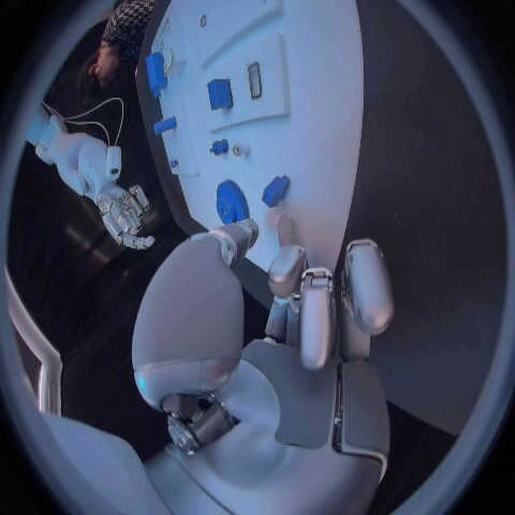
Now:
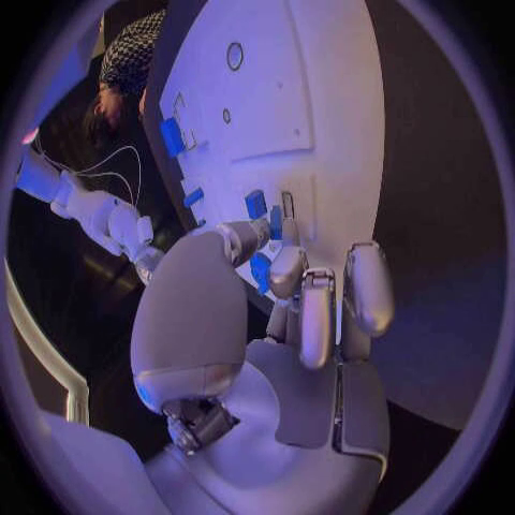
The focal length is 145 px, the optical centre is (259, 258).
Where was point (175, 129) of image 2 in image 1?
[159, 62]
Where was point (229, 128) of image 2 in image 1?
[204, 31]
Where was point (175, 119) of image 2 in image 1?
[161, 52]
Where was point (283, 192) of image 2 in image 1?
[249, 68]
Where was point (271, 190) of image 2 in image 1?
[238, 73]
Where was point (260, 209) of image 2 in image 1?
[223, 96]
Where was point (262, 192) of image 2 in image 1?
[228, 80]
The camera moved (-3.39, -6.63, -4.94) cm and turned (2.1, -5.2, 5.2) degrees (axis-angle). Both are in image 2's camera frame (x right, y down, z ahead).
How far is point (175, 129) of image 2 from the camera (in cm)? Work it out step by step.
Match in image 1: (159, 62)
Lens distortion: too large to triangulate
Depth ≈ 20.1 cm
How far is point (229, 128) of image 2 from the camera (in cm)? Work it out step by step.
Match in image 1: (204, 31)
Lens distortion: too large to triangulate
Depth ≈ 13.1 cm
